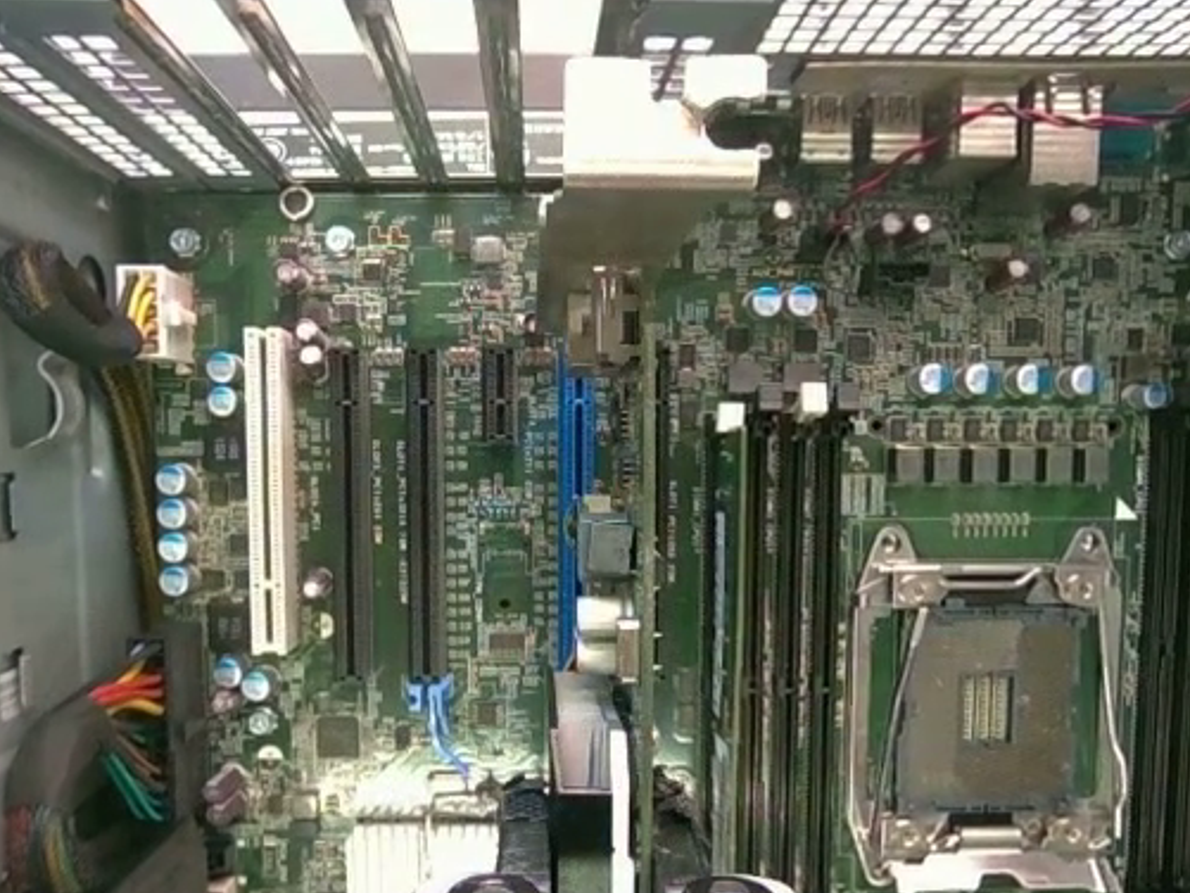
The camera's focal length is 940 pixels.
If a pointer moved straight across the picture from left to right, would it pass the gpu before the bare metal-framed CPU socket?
yes
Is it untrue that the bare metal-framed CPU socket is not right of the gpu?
yes
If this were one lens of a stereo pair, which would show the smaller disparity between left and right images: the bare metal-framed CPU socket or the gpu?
the bare metal-framed CPU socket
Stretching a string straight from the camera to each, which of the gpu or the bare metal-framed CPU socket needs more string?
the bare metal-framed CPU socket
